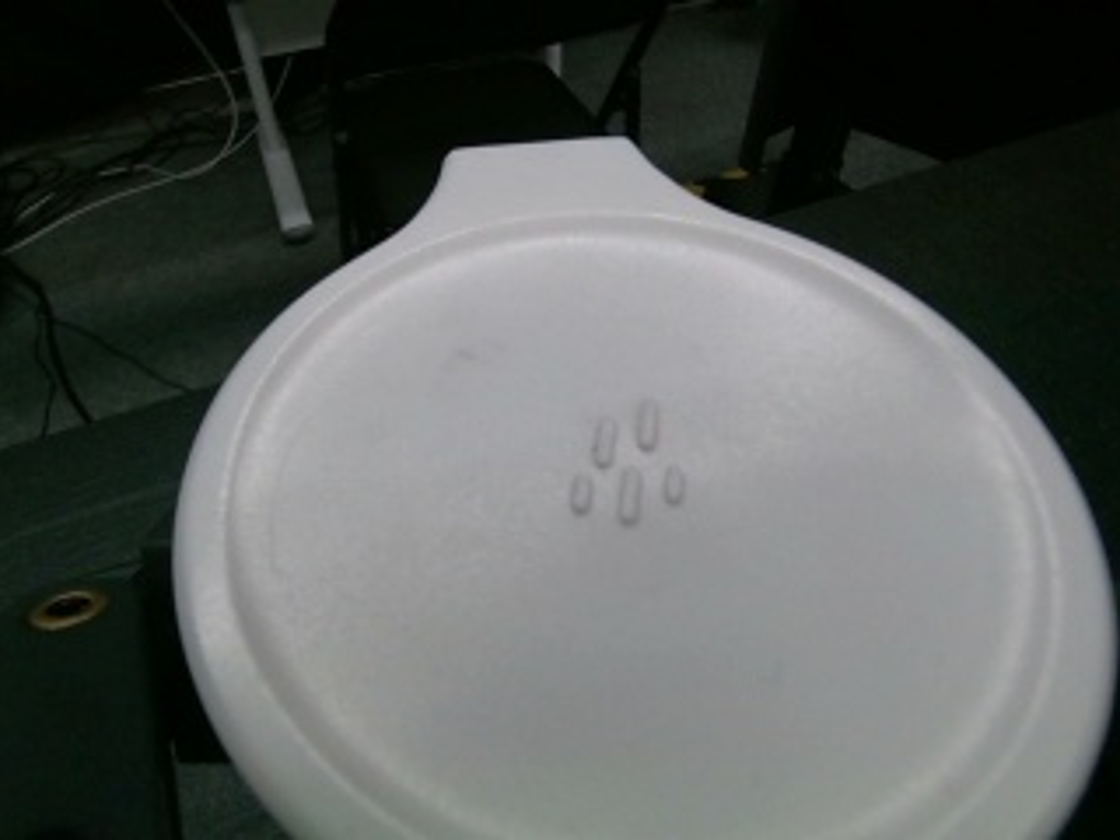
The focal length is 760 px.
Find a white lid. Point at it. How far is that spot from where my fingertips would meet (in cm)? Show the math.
Where the fingertips would meet: pixel (565, 470), depth ≈ 11.4 cm
White lid: pixel (652, 526), depth ≈ 7.1 cm
Ahead = object depth - fingertip depth = 7.1 - 11.4 = -4.3 cm
Right of the fingertips ≈ 0.5 cm
Down from the fingertips ≈ 0.2 cm
Total distance = sqrt(ahead^2 + right^2 + down^2) = sqrt((-4.3)^2 + 0.5^2 + 0.2^2) = 4.3 cm
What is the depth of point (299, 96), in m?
2.29
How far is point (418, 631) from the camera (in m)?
0.07
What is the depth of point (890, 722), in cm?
6.1
